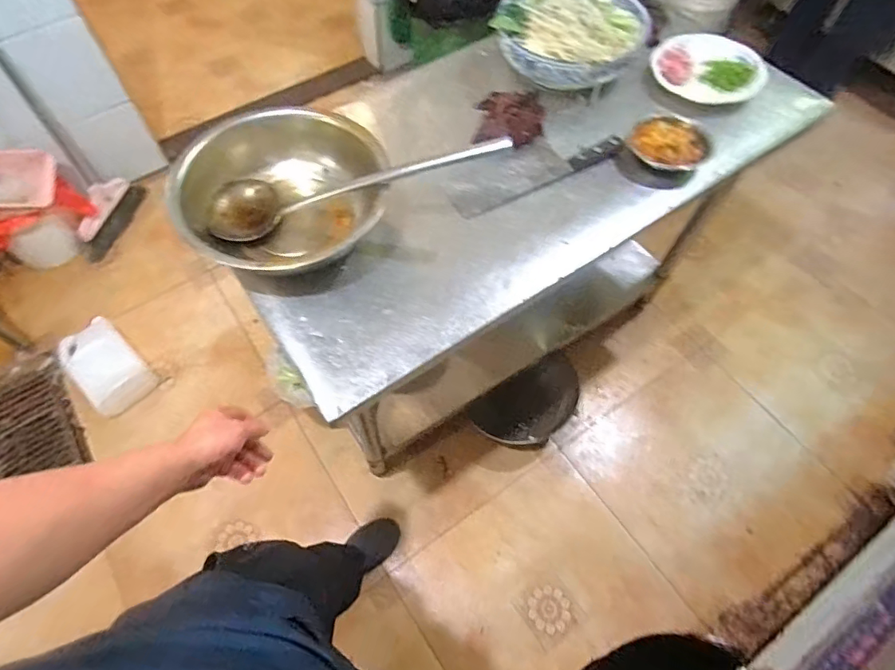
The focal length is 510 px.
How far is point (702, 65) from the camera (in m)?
1.077
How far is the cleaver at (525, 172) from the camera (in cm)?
97.2
